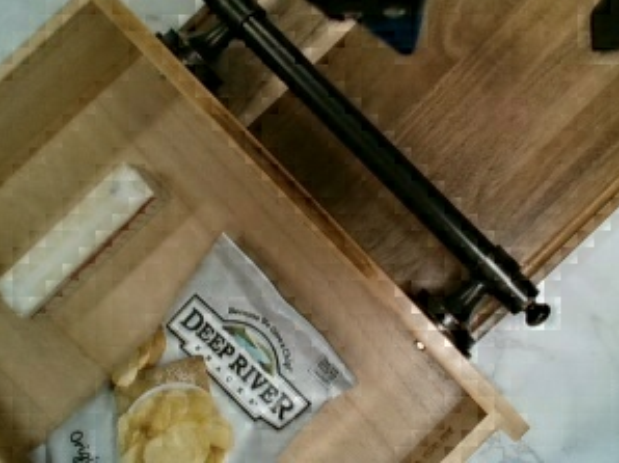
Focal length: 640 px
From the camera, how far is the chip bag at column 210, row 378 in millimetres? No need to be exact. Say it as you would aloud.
three hundred ninety-three millimetres
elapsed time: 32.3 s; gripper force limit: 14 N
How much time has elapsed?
The elapsed time is 32.3 s.
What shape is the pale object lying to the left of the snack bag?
It is a long, narrow rectangular block shape.
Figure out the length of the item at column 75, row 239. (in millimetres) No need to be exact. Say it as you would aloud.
one hundred fifteen millimetres
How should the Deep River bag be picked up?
Gently, to avoid crushing the contents
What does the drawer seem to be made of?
Light-coloured wood
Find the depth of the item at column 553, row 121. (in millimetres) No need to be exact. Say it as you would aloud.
four hundred fifty millimetres
